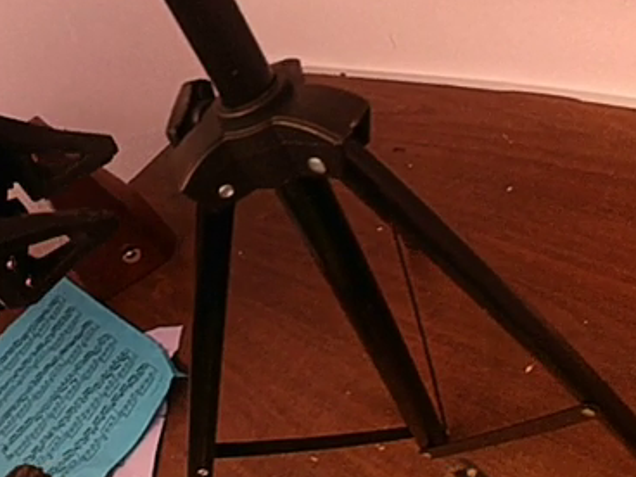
<question>Let me know the depth of the surface at (303, 358). Reply in plain English.</question>
<answer>Close to 0.464 m.</answer>
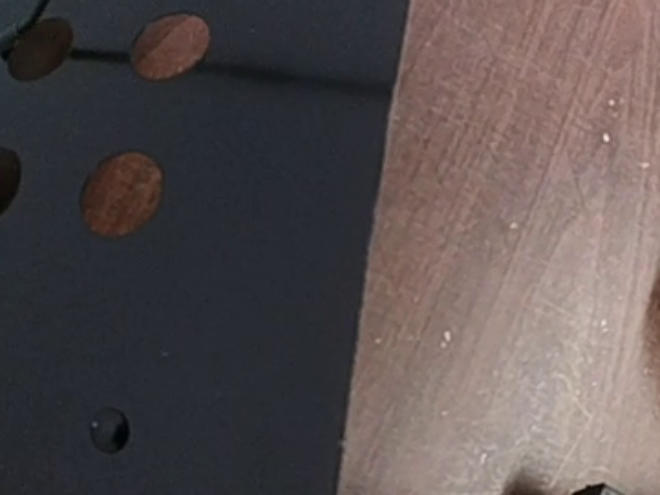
<question>Let me know the depth of the surface at (348, 137). Reply in plain English.</question>
<answer>Close to 0.133 m.</answer>
